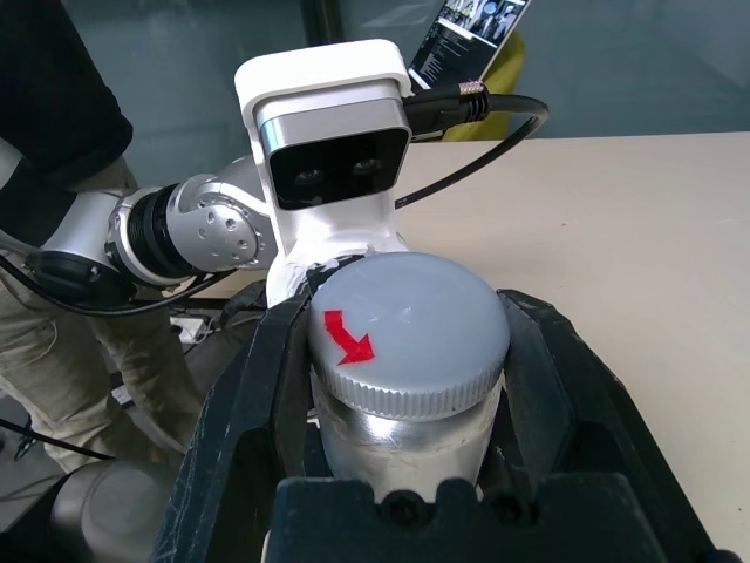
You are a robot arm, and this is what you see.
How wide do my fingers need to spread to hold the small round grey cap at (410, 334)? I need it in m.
0.049 metres
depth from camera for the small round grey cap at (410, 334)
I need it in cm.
11.3 centimetres
